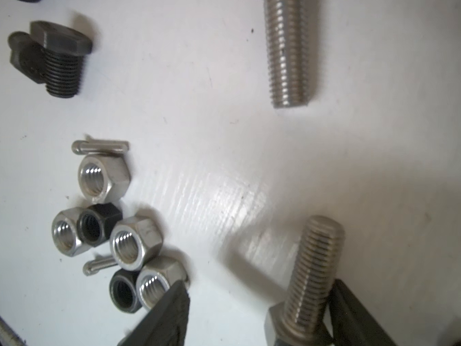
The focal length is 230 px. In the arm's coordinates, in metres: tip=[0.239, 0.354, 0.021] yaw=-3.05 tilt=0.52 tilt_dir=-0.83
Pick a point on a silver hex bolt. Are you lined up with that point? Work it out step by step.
Silver hex bolt: pixel (308, 282)
Going straight down, the gripper lands at: (266, 274)
Gap right in the picture ≈ 0.021 m
Gap up in the picture ≈ 0.006 m (measured in the arm's xy plane; from this camera angle, the point appears below the landing spot)
Picture right, in the arm's axes = (cos(yaw), sin(yaw)) = (cos(-3.05), sin(-3.05)) = (-0.996, -0.091)
Picture up, in the arm's axes = (-sin(yaw), cos(yaw)) = (0.091, -0.996)
Move = gap right * picture right + gap up * picture up = 0.021 * (-0.996, -0.091) + 0.006 * (0.091, -0.996) = (-0.020, -0.008) m
New position = tip + move = (0.239, 0.354) + (-0.020, -0.008) = (0.219, 0.346) m
Distance to move = sqrt((-0.020)^2 + (-0.008)^2) = 0.022 m
Lined up (within 0.02 m)? 0.022 >= 0.02, so no
